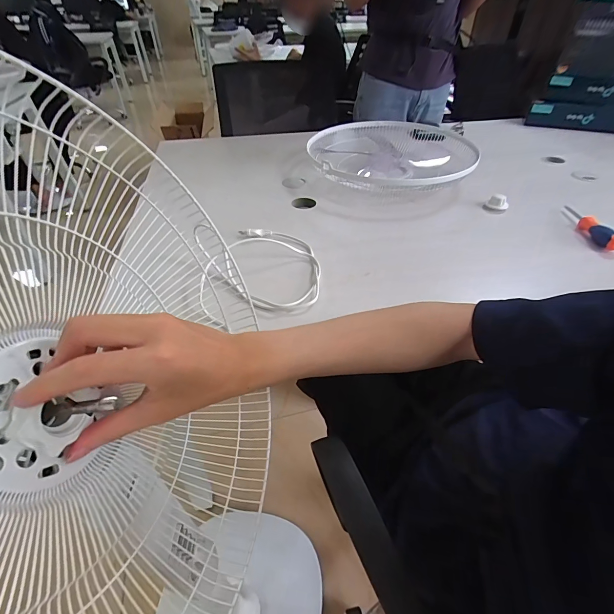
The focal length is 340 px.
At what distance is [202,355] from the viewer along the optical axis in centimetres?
25.2

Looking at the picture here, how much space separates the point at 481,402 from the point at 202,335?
496 millimetres

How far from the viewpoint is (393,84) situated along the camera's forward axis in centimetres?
110.5

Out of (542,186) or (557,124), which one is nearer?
(542,186)

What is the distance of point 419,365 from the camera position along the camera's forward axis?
361mm

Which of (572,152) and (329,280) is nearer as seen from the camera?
(329,280)

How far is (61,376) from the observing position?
205mm

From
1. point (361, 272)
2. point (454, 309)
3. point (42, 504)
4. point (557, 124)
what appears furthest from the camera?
point (557, 124)

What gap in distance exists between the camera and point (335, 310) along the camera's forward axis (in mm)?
559

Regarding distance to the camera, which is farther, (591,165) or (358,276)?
(591,165)

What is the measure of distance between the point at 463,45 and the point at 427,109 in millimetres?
548

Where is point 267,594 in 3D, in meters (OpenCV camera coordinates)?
(-0.097, 0.705, 0.833)

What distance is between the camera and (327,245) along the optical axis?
0.678 m

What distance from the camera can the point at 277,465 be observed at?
1016 millimetres

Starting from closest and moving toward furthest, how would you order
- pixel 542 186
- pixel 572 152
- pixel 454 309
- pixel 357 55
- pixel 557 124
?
pixel 454 309 < pixel 542 186 < pixel 572 152 < pixel 557 124 < pixel 357 55

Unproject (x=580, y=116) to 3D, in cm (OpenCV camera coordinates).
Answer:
(88.4, -61.6, 110.1)

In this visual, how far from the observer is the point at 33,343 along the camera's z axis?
0.237m

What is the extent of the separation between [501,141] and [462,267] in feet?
2.126

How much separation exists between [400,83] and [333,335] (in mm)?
1098

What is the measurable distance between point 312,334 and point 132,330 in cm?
15.8

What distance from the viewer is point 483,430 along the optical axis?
50.5 cm

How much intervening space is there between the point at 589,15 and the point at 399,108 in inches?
20.99

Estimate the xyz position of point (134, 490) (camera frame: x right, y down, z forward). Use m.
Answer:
(-0.170, 0.181, 0.336)
